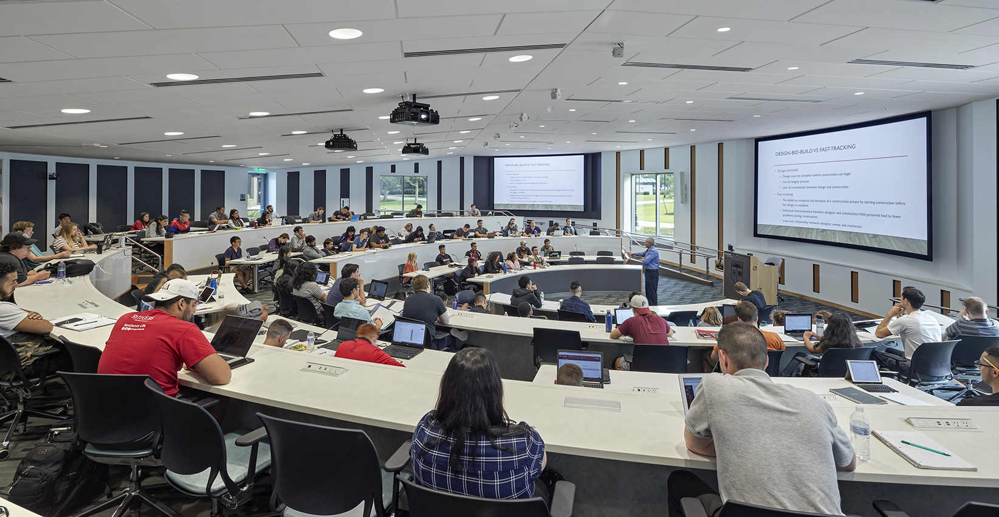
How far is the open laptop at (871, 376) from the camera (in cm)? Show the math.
Endpoints: (846, 360), (897, 390)
Real span ≈ 36.8 cm
Span in the image = √((897 − 846)² + (390 − 360)²) = 59 px
Focal length ≈ 510 px
Distance = focal length × real span / span in the image = 510 × 36.8 / 59 = 318.1 cm
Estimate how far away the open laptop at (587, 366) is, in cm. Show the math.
Endpoints: (558, 350), (609, 382)
Real span ≈ 39.8 cm
Span in the image = √((609 − 558)² + (382 − 350)²) = 60 px
Distance = focal length × real span / span in the image = 510 × 39.8 / 60 = 338.3 cm
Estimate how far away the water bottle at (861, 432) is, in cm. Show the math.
Endpoints: (859, 404), (859, 460)
Real span ≈ 22.9 cm
Span in the image = 460 − 404 = 56 px
Distance = focal length × real span / span in the image = 510 × 22.9 / 56 = 208.6 cm
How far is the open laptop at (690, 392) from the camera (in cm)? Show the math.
Endpoints: (710, 374), (684, 415)
Real span ≈ 23.8 cm
Span in the image = √((710 − 684)² + (415 − 374)²) = 49 px
Distance = focal length × real span / span in the image = 510 × 23.8 / 49 = 247.7 cm
